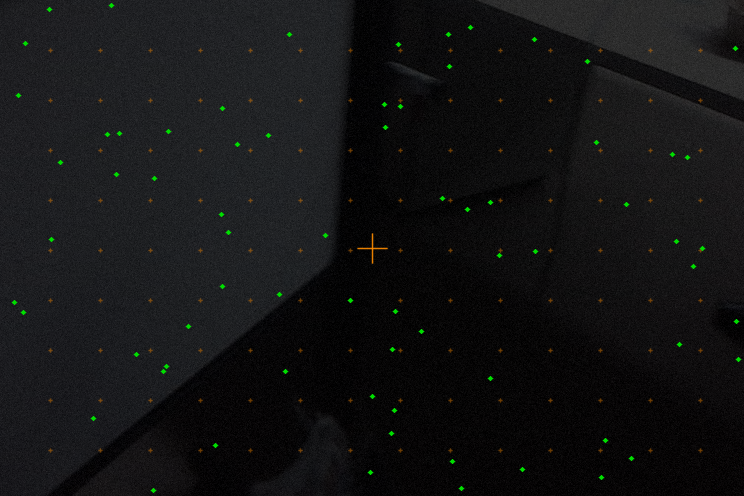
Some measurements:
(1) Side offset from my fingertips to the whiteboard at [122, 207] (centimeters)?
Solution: Left by 14.8 centimetres.
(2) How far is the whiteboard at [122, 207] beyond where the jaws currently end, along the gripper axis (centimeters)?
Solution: About 24.2 centimetres.
